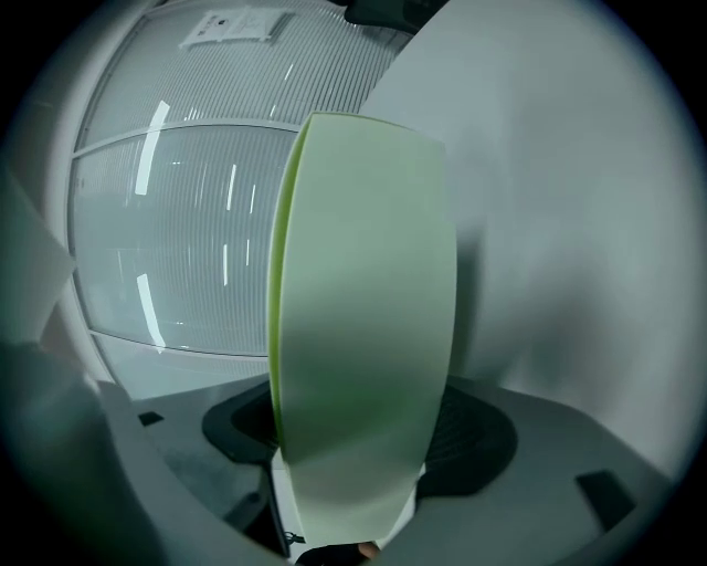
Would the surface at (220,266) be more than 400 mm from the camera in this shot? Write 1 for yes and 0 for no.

1

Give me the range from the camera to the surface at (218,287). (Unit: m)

It's about 0.585 m away.

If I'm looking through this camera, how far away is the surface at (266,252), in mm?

610 mm from the camera.

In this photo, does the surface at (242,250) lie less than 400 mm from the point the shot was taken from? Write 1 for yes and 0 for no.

0

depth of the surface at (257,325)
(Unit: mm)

Roughly 703 mm.

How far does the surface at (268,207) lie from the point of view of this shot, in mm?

553 mm.

